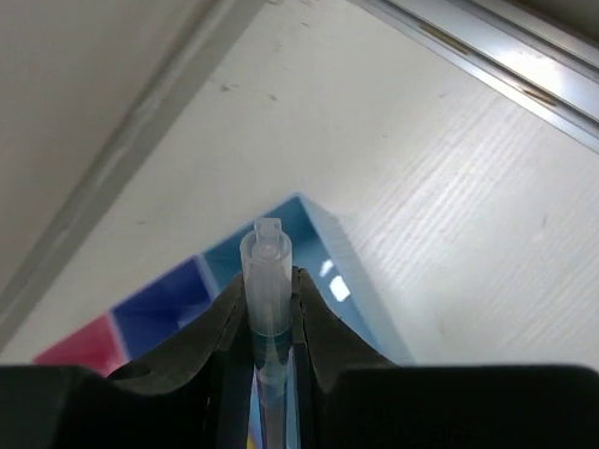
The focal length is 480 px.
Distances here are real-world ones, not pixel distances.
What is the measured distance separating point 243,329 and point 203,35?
1.172 ft

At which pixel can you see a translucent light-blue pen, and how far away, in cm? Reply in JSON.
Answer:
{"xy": [267, 264], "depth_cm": 10.8}

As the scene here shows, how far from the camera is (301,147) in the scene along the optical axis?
1.158ft

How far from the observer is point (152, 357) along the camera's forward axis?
3.23 inches

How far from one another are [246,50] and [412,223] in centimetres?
19.5

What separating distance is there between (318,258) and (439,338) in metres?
0.095

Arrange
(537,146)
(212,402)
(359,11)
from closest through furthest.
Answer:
(212,402) → (537,146) → (359,11)

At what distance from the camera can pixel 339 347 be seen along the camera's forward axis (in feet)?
0.280

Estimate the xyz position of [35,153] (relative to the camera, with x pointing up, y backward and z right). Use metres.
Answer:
(0.056, -0.369, -0.210)

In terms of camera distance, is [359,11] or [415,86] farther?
[359,11]

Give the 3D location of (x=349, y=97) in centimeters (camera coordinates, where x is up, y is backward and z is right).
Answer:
(9.3, -34.6, 3.6)

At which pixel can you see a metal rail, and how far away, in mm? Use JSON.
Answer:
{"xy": [504, 78], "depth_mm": 318}

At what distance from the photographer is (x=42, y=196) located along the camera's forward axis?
405 mm

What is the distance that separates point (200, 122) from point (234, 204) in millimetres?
78

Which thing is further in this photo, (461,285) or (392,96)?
(392,96)

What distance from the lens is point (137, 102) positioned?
412 millimetres

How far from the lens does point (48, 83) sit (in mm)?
338

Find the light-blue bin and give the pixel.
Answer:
(327,278)

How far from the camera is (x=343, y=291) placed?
322 millimetres

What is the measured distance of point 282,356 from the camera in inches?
4.83
